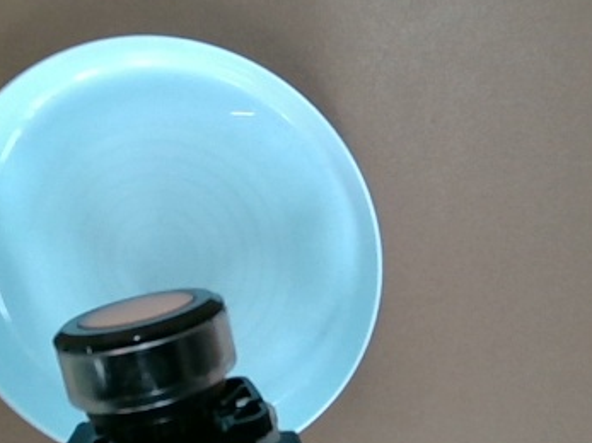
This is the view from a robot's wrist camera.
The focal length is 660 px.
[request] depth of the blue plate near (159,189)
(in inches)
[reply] about 10.5 in
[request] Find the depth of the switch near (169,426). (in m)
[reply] about 0.130 m
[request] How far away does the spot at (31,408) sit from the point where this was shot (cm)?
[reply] about 27.9 cm
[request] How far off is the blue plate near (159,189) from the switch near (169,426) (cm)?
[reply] about 15.1 cm
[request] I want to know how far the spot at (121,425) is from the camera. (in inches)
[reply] about 5.1 in
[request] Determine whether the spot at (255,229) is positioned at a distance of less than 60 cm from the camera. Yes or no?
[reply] yes
